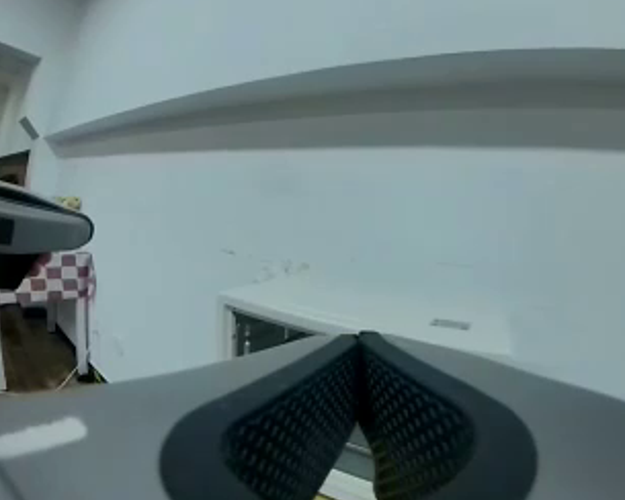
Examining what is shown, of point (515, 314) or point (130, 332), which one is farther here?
point (130, 332)

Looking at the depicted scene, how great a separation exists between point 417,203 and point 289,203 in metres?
0.38

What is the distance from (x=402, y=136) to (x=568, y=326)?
1.920 feet

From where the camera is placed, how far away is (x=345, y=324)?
1.282 feet

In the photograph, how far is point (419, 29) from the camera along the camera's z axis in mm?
515

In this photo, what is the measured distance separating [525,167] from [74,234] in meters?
0.74

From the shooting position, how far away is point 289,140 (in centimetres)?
90.1

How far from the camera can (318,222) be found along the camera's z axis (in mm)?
852

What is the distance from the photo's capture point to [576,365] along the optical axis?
1.713 feet

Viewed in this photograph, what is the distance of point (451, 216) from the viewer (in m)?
0.66

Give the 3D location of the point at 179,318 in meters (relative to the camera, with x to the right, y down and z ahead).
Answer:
(-0.527, 0.280, 1.227)

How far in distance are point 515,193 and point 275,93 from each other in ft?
2.33

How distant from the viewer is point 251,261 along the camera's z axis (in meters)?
1.00

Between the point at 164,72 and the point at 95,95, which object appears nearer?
the point at 164,72

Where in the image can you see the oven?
(341,326)

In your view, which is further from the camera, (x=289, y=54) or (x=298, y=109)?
(x=298, y=109)

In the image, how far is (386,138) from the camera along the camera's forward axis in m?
0.73

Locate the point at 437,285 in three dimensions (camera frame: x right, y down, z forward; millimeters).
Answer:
(283, 89, 683)
